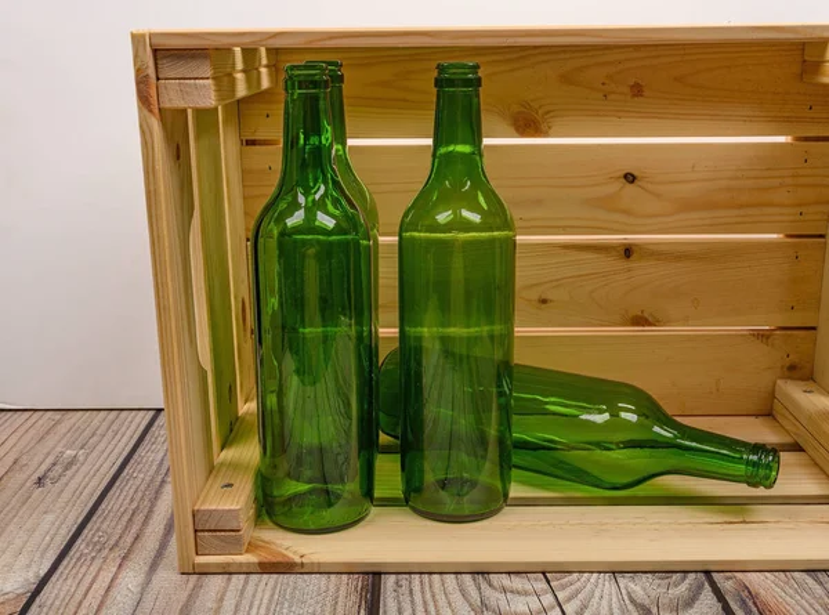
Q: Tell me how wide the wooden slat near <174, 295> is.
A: 20 mm.
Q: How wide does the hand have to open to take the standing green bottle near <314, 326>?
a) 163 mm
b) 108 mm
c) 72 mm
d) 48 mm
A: c)
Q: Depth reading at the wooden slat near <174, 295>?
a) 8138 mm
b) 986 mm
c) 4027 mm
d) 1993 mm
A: b)
